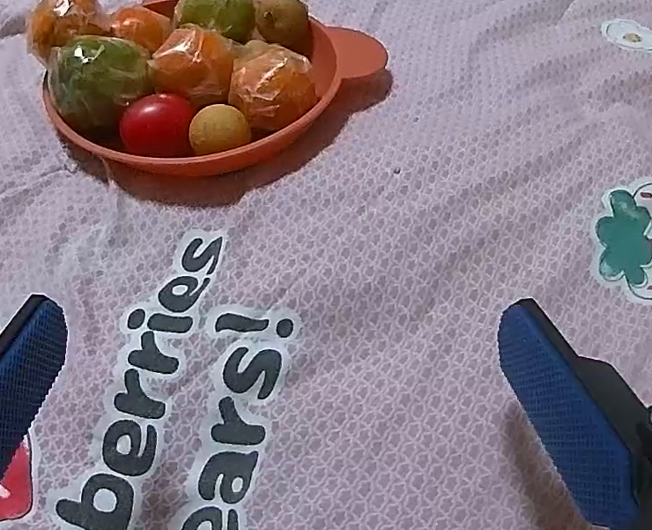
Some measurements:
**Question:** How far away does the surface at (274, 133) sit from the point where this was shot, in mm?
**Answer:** 215 mm

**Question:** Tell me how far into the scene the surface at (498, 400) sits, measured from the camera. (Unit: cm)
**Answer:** 15.0 cm

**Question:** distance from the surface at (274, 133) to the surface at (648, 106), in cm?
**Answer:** 17.8 cm

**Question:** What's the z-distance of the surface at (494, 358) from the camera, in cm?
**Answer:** 15.8 cm

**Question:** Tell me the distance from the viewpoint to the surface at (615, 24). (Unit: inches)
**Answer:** 10.0 in

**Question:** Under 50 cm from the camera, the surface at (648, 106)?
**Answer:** yes

